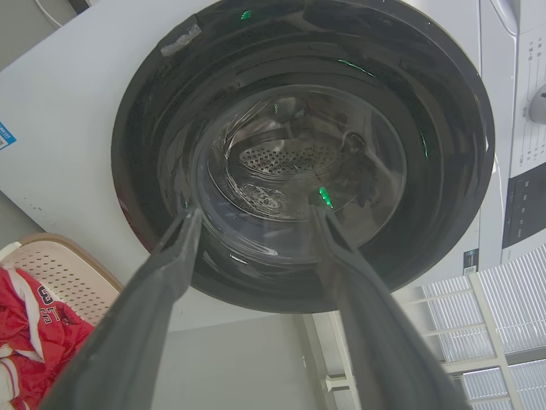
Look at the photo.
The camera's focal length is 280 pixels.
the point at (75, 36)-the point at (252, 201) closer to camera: the point at (75, 36)
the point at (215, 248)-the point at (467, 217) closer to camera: the point at (467, 217)
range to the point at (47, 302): 43.8 cm
